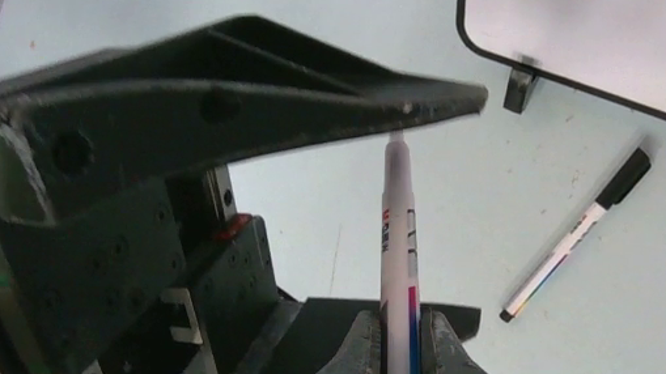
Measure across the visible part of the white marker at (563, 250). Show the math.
True size ≈ 14.0 cm
Edge pixels: (504, 321), (645, 156)
Apparent size = sqrt((645 - 504)^2 + (321 - 156)^2) = 217 px
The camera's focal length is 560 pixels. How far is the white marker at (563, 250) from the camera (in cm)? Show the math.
Depth = focal length * true size / apparent size = 560 * 14.0 / 217 = 36.1 cm
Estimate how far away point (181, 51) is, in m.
0.139
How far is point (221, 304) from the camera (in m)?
0.181
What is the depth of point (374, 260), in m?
0.426
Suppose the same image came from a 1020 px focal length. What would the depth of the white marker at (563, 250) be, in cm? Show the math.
Depth = focal length * true size / apparent size = 1020 * 14.0 / 217 = 65.8 cm
